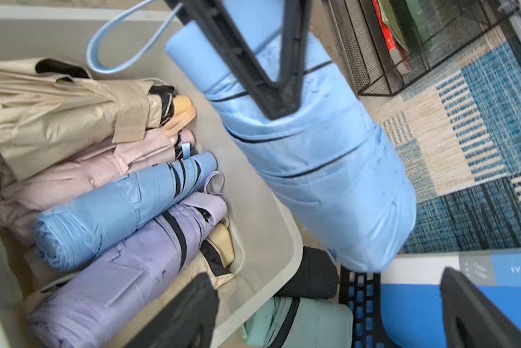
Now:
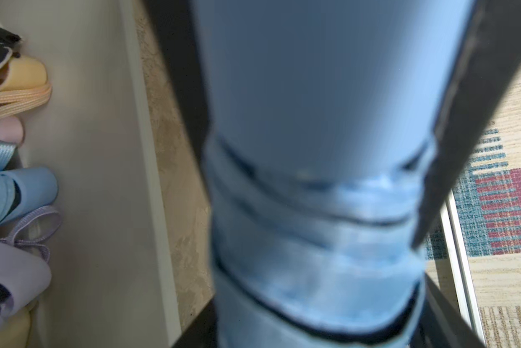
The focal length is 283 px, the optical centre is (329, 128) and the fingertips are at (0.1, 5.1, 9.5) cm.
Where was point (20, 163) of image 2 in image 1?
[197, 152]
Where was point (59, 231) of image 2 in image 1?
[225, 183]
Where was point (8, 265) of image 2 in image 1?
[206, 201]
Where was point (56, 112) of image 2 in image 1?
[204, 121]
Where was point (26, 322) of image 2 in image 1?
[227, 233]
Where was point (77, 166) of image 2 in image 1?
[221, 146]
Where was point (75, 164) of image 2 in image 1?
[219, 146]
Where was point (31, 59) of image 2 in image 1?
[182, 95]
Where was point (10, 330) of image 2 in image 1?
[220, 235]
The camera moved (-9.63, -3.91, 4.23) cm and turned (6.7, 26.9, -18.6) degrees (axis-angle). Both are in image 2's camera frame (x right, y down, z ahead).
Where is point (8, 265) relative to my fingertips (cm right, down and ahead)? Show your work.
In image 1: (206, 201)
Lens distortion: small
Without the rotation = (206, 201) rotated by (-6.7, -26.9, 18.6) degrees = (-60, 186)
Shift in y = 186 − 265 = -79 px
Pixels from centre = 186 − 128 = 58 px
Depth = (focal length × move down − pixels from centre × move ahead) ÷ shift = (283 × (-3.91) − 58 × 4.23) ÷ (-79) = (-1106.53 − 245.34) ÷ (-79) = -1351.87 ÷ (-79) = 17.1 cm
Right of the camera ≈ -19.5 cm
Down from the camera ≈ 7.8 cm
From the fingertips = (right, down, depth) − fingertips = (-19.5, 7.8, 17.1) − (0.1, 5.1, 9.5) = (-19.6, 2.7, 7.6) cm
Between the fingers? no
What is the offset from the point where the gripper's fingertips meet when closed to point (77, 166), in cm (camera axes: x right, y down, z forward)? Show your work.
In image 1: (221, 146)
Lens distortion: small
Without the rotation = (221, 146) rotated by (-6.7, -26.9, 18.6) degrees = (11, 116)
Shift in x = 11 − 77 = -66 px
Pixels from centre = 11 − 329 = -318 px
Depth = (focal length × move right − pixels from centre × move ahead) ÷ shift = (283 × (-9.63) − (-318) × 4.23) ÷ (-66) = (-2725.29 − (-1345.14)) ÷ (-66) = -1380.15 ÷ (-66) = 20.9 cm
Right of the camera ≈ -18.7 cm
Down from the camera ≈ 2.6 cm
From the fingertips = (right, down, depth) − fingertips = (-18.7, 2.6, 20.9) − (0.1, 5.1, 9.5) = (-18.8, -2.5, 11.4) cm
Between the fingers? no
